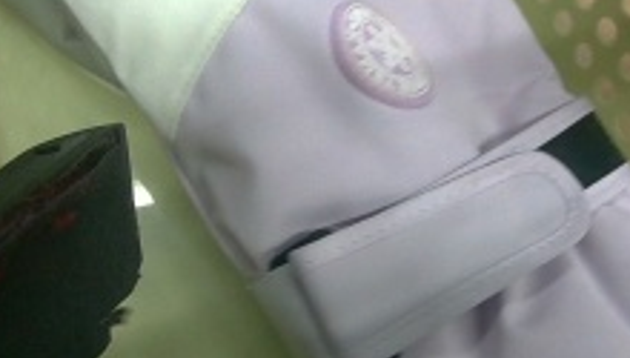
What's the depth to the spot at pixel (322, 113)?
approximately 13.4 cm

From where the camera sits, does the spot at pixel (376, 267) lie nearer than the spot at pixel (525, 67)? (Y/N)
Y

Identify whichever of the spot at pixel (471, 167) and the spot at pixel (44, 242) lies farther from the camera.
the spot at pixel (471, 167)

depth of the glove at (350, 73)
approximately 13.6 cm

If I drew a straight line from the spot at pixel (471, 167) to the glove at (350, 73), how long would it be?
approximately 3.5 cm

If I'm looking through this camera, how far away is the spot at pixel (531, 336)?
approximately 13.2 cm

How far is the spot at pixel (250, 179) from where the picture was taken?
approximately 13.4 cm

